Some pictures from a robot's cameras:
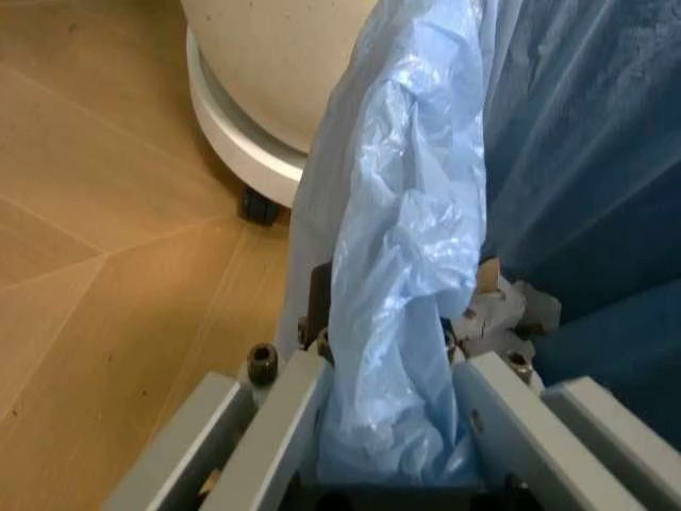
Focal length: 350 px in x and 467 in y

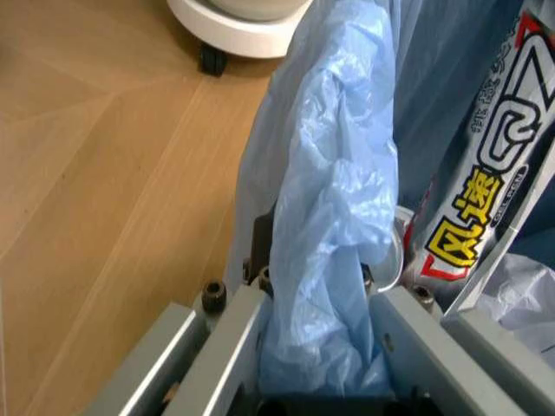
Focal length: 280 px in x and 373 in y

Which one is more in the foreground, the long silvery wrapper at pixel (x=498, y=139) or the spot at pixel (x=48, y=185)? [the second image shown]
the long silvery wrapper at pixel (x=498, y=139)
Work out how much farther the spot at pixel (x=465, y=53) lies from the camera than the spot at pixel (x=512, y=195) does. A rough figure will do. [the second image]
3 cm
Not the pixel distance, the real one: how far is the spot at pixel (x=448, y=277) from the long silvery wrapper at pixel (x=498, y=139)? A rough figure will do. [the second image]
5 cm
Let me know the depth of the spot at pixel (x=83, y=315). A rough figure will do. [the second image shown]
41 cm
